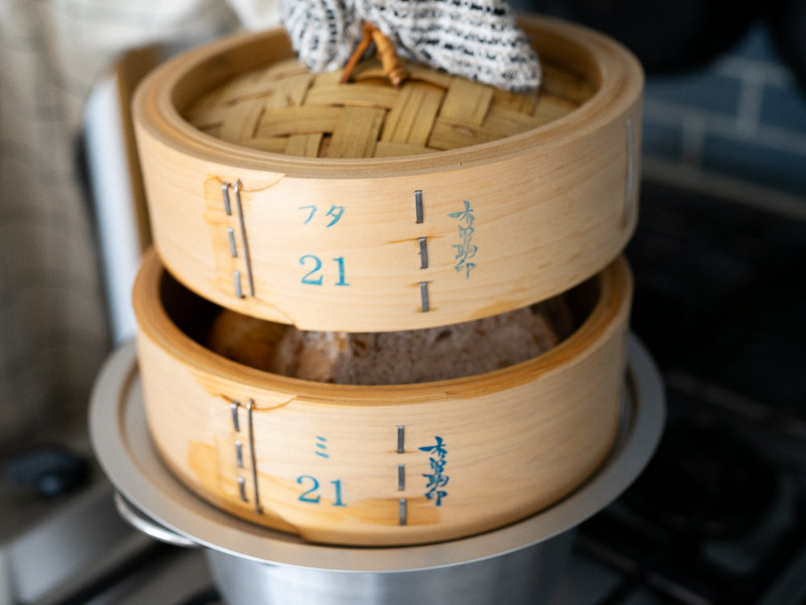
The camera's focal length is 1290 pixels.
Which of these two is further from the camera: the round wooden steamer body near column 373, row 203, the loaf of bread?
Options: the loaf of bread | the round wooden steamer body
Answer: the loaf of bread
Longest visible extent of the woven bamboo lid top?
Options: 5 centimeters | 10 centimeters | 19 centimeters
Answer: 19 centimeters
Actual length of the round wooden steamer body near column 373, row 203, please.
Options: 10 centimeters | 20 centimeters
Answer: 20 centimeters
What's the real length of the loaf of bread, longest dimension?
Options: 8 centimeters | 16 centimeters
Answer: 16 centimeters
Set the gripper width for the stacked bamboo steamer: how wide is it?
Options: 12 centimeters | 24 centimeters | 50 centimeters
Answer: 24 centimeters
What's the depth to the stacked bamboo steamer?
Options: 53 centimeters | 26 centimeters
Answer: 53 centimeters
